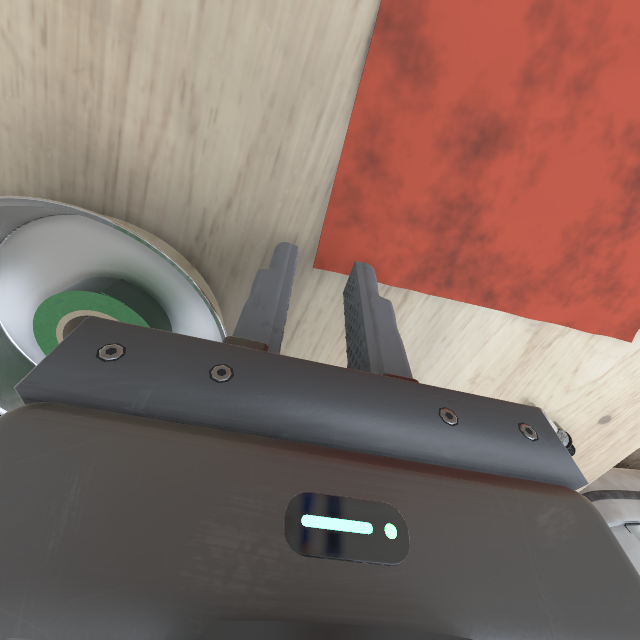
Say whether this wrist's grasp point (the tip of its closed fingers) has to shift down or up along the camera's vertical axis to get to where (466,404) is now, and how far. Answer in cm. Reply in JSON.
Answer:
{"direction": "down", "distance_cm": 4.6}

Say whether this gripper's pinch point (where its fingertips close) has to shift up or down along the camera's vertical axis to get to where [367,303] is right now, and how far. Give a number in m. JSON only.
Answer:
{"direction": "down", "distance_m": 0.019}

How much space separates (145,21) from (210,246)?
0.095m

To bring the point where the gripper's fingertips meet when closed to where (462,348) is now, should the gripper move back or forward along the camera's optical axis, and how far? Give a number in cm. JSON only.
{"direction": "forward", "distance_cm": 6.4}

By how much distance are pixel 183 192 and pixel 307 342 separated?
115mm

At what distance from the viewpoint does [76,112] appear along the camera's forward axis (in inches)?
5.37

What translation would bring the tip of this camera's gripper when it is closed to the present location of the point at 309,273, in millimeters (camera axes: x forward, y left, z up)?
(30, 7, 3)

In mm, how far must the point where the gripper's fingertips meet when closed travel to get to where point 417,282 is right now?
69

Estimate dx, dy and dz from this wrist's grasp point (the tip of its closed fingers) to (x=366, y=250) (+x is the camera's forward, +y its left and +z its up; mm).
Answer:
(24, -26, 16)

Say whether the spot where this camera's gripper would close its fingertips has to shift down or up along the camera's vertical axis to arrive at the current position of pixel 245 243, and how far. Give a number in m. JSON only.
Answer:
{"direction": "up", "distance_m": 0.018}

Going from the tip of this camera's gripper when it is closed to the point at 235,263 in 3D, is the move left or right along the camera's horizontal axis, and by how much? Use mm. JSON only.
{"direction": "left", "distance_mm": 51}

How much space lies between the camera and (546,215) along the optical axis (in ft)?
0.554

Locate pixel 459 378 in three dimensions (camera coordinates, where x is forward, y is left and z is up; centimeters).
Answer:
(22.8, -10.8, -4.5)

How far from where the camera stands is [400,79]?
13.6cm

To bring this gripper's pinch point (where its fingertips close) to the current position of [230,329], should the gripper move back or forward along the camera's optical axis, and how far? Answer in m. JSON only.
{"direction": "forward", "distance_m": 0.046}

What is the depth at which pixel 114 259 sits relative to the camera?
0.519 ft

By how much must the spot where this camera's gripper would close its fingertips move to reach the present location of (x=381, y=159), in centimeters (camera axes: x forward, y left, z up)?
(0.1, -3.1, 5.7)

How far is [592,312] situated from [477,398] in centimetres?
19.7

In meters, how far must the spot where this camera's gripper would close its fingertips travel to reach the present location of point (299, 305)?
0.046

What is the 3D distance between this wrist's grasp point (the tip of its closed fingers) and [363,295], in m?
0.036
